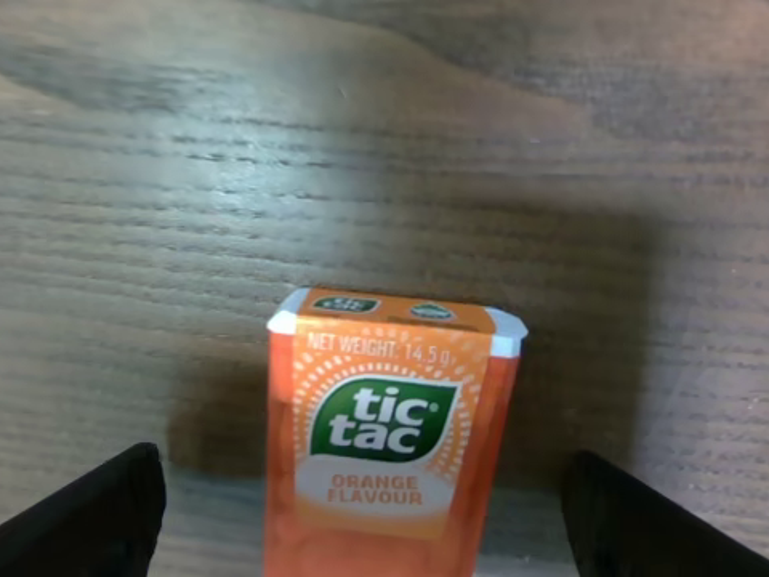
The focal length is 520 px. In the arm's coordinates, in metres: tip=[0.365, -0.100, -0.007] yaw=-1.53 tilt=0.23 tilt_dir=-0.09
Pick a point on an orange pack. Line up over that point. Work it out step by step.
Orange pack: pixel (393, 367)
Going straight down, the gripper lands at: (353, 482)
Error right in the image ≈ 0.006 m
Error up in the image ≈ 0.028 m
Image right, in the arm's axes = (cos(yaw), sin(yaw)) = (cos(-1.53), sin(-1.53)) = (0.041, -0.999)
Image up, in the arm's axes = (-sin(yaw), cos(yaw)) = (0.999, 0.041)
Move = error right × image right + error up × image up = 0.006 × (0.041, -0.999) + 0.028 × (0.999, 0.041) = (0.028, -0.005) m
Goal = tip + move = (0.365, -0.100) + (0.028, -0.005) = (0.393, -0.105) m
Distance to move = √(0.028² + (-0.005)²) = 0.028 m
Lined up already (within 0.02 m)? 0.028 ≥ 0.02, so no
